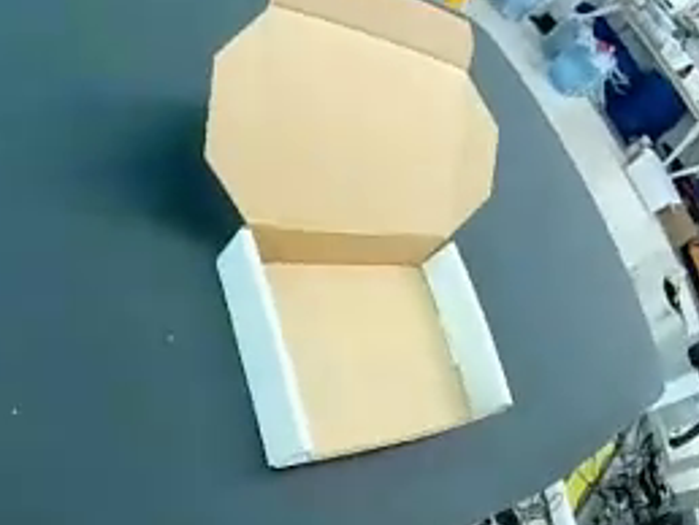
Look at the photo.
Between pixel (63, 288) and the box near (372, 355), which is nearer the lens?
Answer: pixel (63, 288)
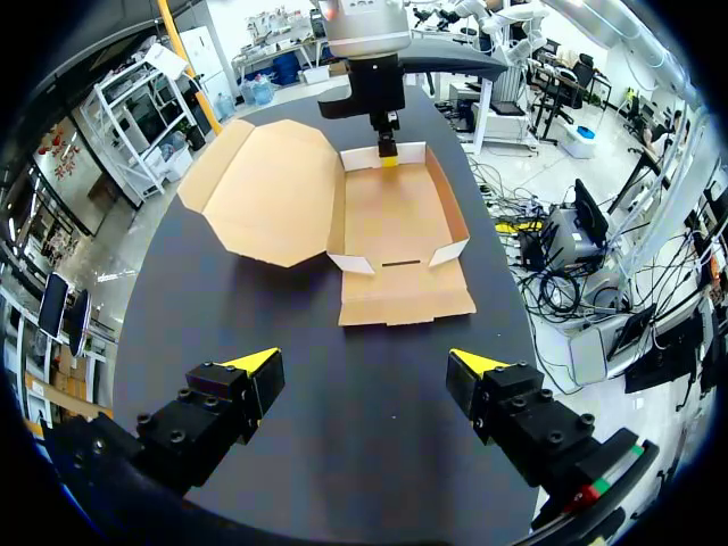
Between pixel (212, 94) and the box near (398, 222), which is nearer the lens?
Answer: box near (398, 222)
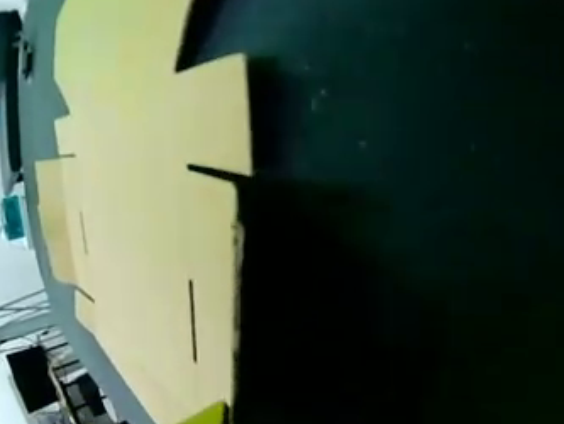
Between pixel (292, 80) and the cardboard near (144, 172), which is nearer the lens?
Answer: pixel (292, 80)
